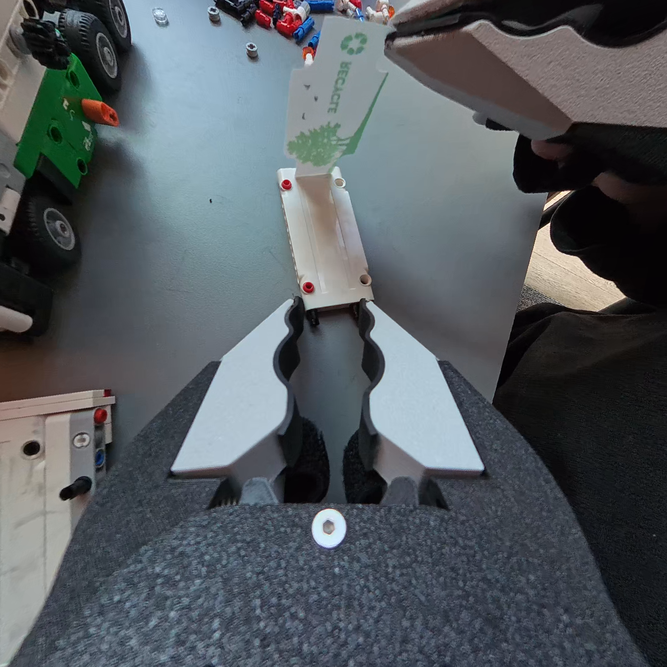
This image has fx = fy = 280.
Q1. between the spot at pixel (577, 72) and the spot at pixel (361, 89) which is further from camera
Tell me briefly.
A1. The spot at pixel (361, 89) is more distant.

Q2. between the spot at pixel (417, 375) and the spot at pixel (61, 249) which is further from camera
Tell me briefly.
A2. The spot at pixel (61, 249) is more distant.

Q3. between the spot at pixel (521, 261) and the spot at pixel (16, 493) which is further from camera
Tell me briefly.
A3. The spot at pixel (521, 261) is more distant.

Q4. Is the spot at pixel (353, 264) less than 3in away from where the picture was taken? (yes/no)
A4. no

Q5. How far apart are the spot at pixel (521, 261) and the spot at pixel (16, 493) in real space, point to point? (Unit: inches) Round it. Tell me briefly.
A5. That's roughly 11in.

